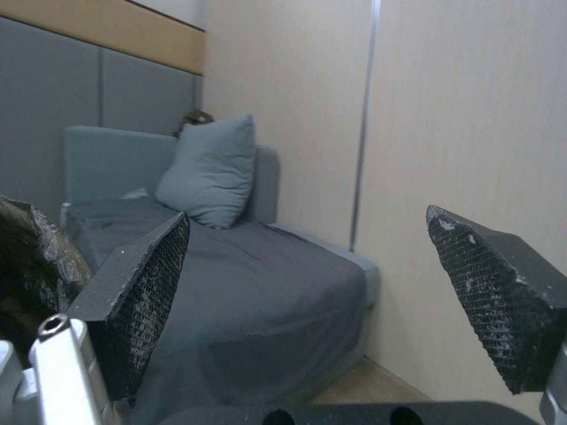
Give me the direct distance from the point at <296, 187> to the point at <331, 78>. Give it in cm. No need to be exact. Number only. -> 38
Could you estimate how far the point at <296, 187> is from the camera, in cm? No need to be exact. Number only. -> 129
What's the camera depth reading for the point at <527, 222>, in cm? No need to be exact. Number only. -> 72
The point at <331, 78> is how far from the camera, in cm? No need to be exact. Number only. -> 111
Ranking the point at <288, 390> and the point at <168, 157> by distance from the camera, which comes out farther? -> point at <168, 157>
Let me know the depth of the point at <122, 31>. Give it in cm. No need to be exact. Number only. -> 152
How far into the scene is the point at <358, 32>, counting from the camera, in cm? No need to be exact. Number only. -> 101
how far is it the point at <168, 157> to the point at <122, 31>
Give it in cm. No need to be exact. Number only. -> 54
